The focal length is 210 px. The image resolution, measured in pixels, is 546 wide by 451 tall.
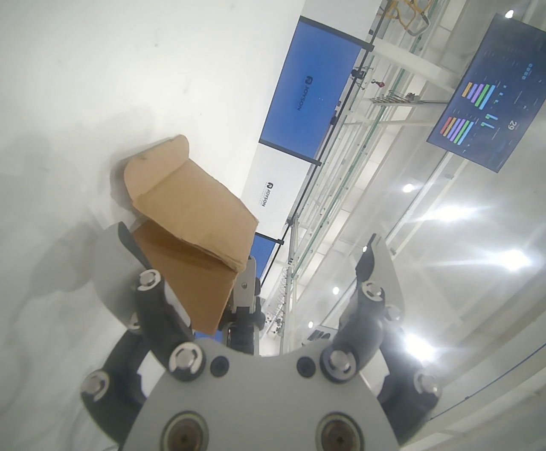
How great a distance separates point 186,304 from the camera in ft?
0.426

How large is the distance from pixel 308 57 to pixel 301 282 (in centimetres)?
580.7

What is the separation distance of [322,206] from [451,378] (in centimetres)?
457.5

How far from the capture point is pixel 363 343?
0.220 feet

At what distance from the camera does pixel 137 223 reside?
5.57 inches

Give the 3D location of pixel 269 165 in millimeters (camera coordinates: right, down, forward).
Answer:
(63, -897, 3060)

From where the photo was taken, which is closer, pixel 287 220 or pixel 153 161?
pixel 153 161

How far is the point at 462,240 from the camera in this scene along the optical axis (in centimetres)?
329.1

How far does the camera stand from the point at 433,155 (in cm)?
368.2

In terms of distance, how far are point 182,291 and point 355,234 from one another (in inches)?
231.53

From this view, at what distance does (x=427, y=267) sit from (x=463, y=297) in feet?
2.447

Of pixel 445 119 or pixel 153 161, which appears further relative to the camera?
pixel 445 119

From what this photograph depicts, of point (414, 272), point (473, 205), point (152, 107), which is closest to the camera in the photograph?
point (152, 107)

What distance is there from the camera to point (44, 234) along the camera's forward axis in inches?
3.07

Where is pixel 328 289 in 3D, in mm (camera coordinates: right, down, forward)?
(1839, 1856, 5894)

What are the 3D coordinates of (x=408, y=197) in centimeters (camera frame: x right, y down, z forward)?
(296.4, -58.1, 415.7)

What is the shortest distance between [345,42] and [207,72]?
3172 mm

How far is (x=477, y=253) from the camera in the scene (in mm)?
3078

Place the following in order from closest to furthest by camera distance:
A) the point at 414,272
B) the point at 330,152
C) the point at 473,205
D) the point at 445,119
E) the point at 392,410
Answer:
the point at 392,410 → the point at 445,119 → the point at 473,205 → the point at 414,272 → the point at 330,152

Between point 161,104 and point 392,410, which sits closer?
point 392,410

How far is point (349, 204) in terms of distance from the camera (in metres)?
5.575

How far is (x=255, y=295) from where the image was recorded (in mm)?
198

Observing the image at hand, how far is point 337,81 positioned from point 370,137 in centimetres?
293.5
